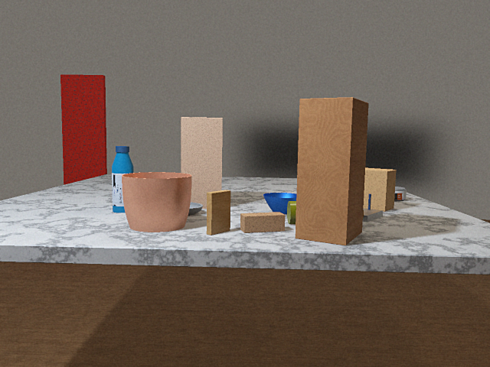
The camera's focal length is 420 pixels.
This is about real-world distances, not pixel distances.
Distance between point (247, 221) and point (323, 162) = 17.6 cm
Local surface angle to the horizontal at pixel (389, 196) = 90°
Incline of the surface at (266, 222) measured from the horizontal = 90°
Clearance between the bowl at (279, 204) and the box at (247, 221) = 12.0 cm
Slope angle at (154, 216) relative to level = 79°
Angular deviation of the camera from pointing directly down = 84°
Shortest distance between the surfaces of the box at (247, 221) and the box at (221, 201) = 2.0 cm
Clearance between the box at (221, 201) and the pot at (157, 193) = 5.3 cm
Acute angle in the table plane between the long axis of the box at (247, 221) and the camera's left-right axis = 17°
